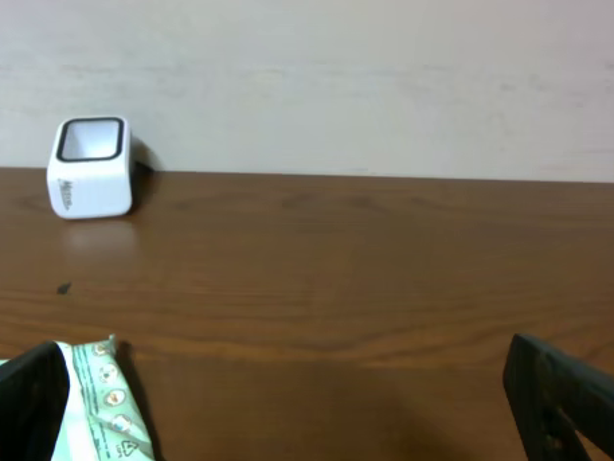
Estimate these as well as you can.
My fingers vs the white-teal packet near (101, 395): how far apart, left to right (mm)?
It's 107 mm left.
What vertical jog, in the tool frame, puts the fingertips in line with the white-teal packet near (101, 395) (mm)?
Shift 134 mm down.
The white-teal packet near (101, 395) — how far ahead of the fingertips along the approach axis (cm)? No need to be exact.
Around 12 cm to go.
